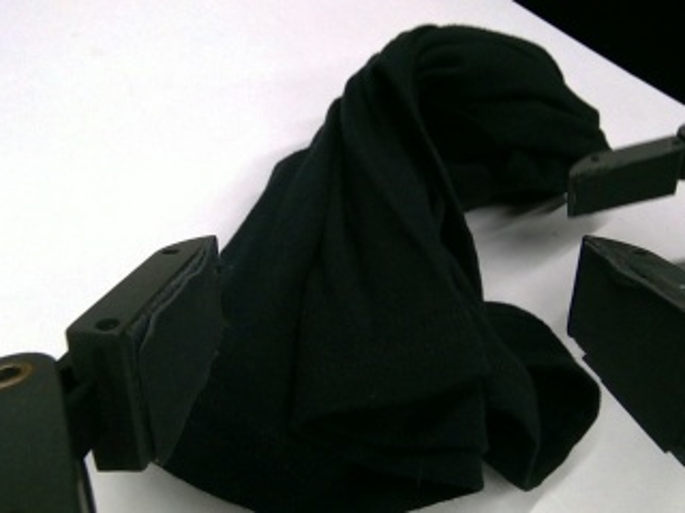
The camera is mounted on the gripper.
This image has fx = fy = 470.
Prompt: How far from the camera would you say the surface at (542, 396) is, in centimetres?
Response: approximately 16.3 centimetres

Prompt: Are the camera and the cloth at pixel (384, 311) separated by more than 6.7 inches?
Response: no

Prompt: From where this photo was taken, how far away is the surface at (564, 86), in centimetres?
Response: approximately 20.7 centimetres

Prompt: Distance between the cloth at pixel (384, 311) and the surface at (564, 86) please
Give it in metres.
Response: approximately 0.149 metres

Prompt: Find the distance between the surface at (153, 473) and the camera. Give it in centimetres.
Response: approximately 14.0 centimetres

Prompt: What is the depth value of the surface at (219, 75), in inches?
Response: approximately 10.9 inches

